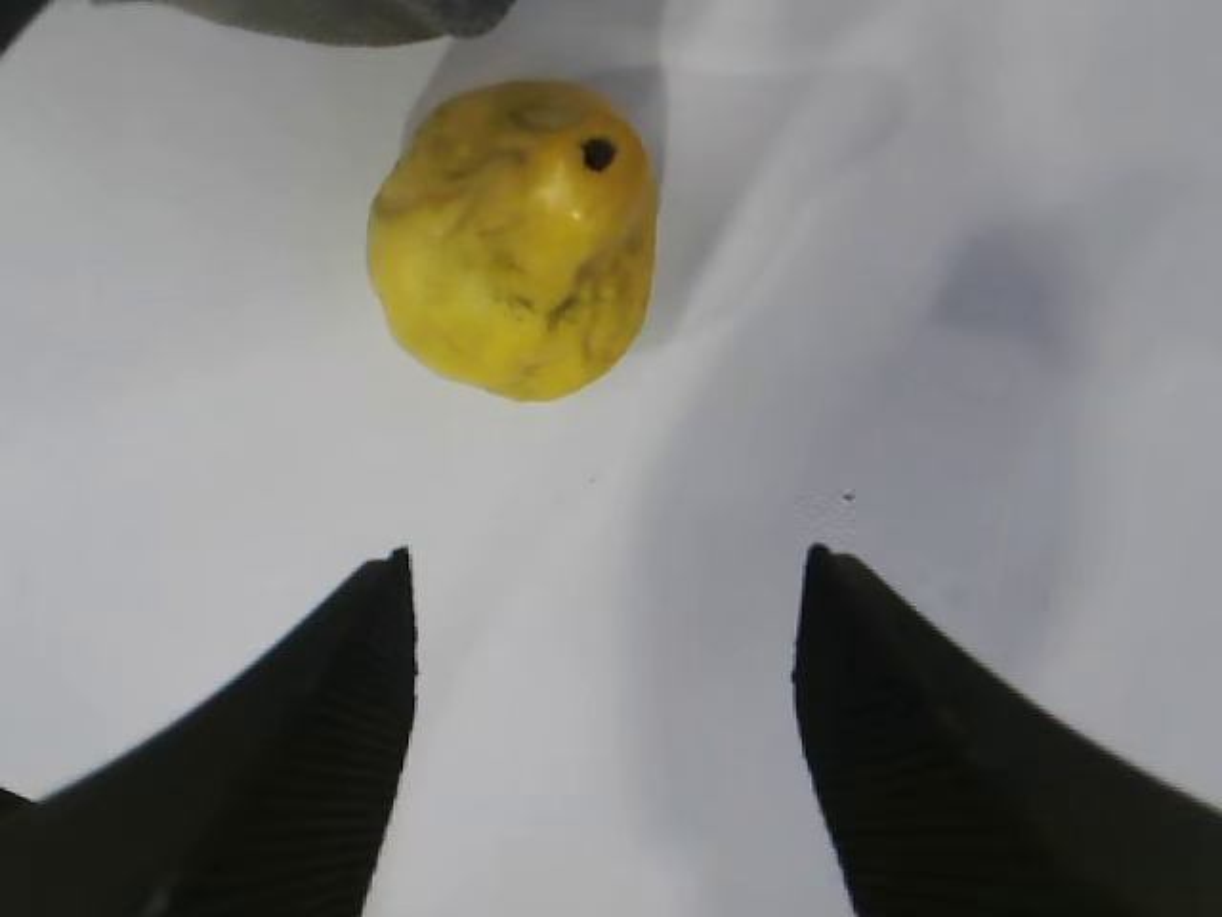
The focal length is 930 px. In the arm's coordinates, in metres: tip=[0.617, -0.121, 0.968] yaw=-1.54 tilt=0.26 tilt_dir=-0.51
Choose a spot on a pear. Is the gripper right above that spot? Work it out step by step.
Pear: pixel (512, 239)
Spot straight below the gripper: (524, 411)
Error right in the picture ≈ -0.007 m
Error up in the picture ≈ 0.047 m
Picture right, in the arm's axes = (cos(yaw), sin(yaw)) = (cos(-1.54), sin(-1.54)) = (0.031, -1.000)
Picture up, in the arm's axes = (-sin(yaw), cos(yaw)) = (1.000, 0.031)
Move = error right × picture right + error up × picture up = -0.007 × (0.031, -1.000) + 0.047 × (1.000, 0.031) = (0.047, 0.008) m
Target = tip + move = (0.617, -0.121) + (0.047, 0.008) = (0.664, -0.113) m
Distance to move = √(0.047² + 0.008²) = 0.048 m
Lined up (within 0.02 m)? 0.048 ≥ 0.02, so no
